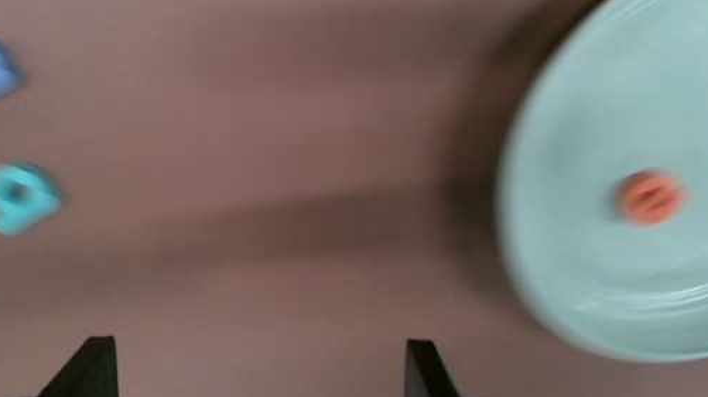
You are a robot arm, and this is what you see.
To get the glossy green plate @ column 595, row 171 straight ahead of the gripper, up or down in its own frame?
Up.
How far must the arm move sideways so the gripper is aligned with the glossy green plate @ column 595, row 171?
Right by 146 mm.
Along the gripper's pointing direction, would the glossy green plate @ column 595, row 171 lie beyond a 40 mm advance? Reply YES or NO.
YES.
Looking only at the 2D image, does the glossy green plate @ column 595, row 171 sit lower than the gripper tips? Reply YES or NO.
NO.
